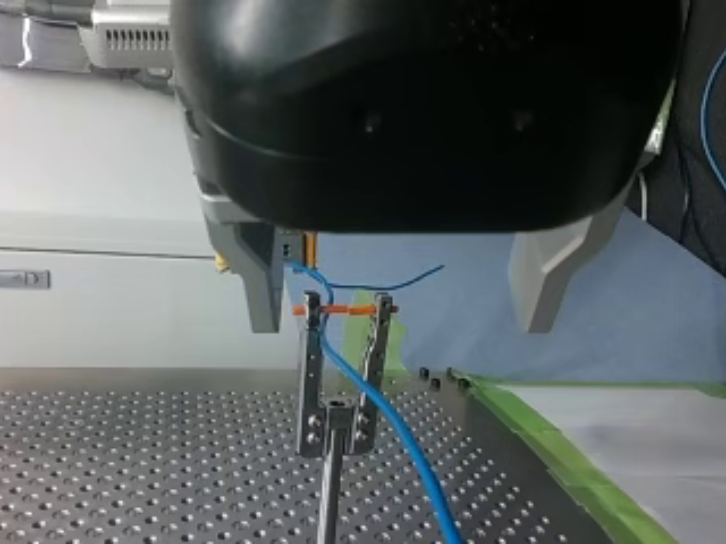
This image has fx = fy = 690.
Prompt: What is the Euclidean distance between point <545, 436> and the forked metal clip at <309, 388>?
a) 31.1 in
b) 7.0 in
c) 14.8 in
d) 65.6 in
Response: c

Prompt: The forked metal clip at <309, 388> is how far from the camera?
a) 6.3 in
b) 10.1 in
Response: b

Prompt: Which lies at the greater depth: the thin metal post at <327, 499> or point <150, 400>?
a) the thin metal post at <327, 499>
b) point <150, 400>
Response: b

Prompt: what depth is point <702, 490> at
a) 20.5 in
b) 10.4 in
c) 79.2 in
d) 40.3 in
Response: a

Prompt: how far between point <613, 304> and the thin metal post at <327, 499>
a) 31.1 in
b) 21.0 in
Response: a

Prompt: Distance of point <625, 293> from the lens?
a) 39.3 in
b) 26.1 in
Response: a

